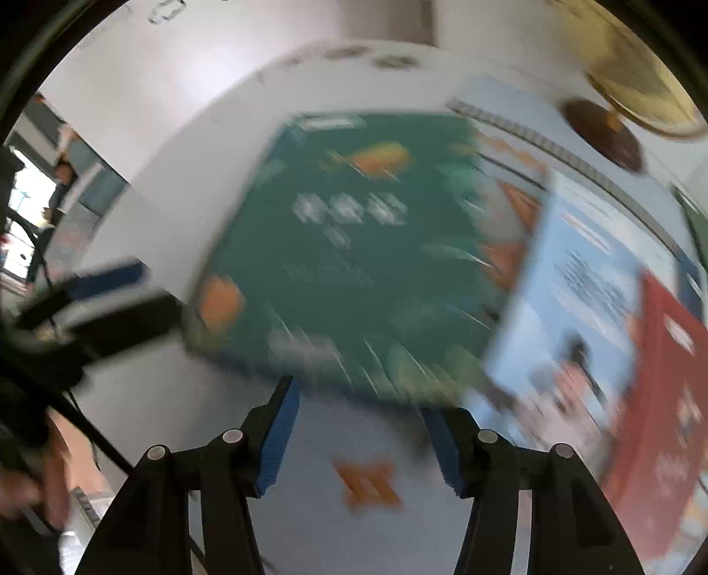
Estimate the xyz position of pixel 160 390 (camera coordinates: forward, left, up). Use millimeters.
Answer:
(180, 166, -68)

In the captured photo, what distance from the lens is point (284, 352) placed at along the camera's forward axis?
0.145m

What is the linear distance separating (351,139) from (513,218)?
14.1cm

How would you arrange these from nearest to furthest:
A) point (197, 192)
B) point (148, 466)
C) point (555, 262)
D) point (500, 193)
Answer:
point (148, 466), point (555, 262), point (500, 193), point (197, 192)

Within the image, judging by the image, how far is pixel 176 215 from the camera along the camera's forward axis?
242 mm

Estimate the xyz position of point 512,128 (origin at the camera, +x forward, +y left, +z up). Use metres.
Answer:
(0.198, -0.160, 0.188)

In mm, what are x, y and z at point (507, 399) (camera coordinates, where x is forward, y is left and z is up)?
(128, -83, -49)

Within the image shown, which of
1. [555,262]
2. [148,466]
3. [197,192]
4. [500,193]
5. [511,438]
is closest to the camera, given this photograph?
[148,466]

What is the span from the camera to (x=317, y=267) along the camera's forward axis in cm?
15.6

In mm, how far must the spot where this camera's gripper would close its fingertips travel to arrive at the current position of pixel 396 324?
36

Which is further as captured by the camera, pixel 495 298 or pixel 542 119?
pixel 542 119

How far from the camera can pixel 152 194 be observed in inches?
10.77

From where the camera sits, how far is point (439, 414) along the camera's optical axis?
0.092m

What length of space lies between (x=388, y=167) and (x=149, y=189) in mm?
351

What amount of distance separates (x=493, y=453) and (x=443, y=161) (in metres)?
0.177

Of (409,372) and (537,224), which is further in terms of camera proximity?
(537,224)

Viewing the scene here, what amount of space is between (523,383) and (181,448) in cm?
24.4

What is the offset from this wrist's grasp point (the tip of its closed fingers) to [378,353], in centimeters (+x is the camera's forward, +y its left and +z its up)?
(0.5, -1.0, 1.5)

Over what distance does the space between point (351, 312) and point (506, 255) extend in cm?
11.3

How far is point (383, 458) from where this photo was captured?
14.1 centimetres

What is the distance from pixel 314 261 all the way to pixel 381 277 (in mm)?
42

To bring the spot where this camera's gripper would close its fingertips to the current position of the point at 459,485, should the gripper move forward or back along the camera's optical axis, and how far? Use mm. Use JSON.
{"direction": "back", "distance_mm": 66}

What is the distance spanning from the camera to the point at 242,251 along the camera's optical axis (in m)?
0.175

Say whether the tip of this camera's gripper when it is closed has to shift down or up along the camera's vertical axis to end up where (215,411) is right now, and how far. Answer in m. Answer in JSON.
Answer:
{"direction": "down", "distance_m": 0.035}

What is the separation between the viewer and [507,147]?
19.0 centimetres

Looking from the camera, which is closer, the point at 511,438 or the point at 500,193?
the point at 511,438

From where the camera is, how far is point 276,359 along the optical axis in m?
0.145
